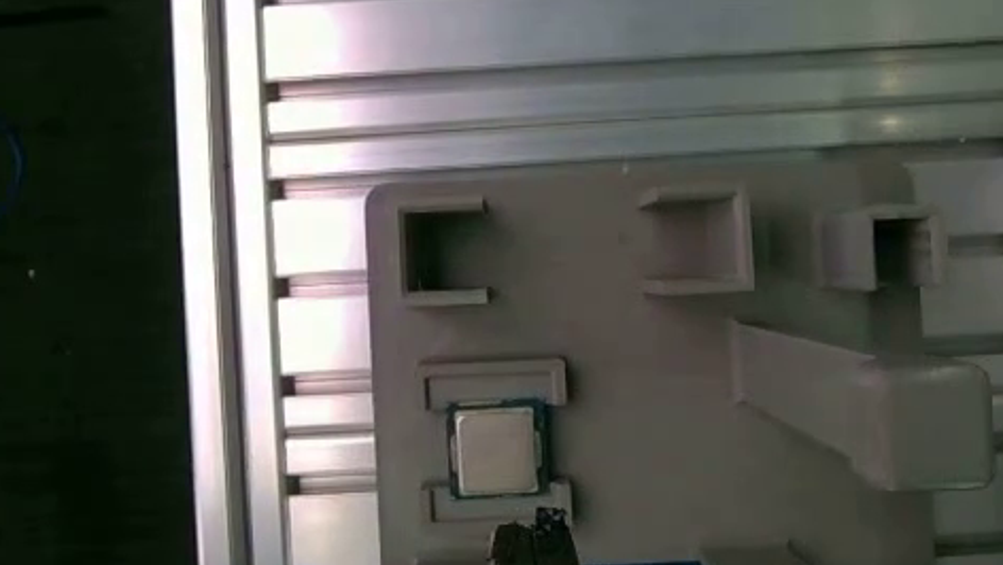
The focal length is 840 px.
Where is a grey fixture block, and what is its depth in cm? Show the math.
Location: (910, 419)
Edge pixels: (851, 464), (870, 355)
Size in pixels = √((870 − 851)² + (464 − 355)²) = 111 px
Actual size ≈ 2.7 cm
Distance from the camera = focal length × actual size ÷ size in pixels = 840 × 2.7 ÷ 111 = 20.4 cm
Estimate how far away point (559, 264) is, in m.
0.334
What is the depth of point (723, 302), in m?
0.333
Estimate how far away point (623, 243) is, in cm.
33.4
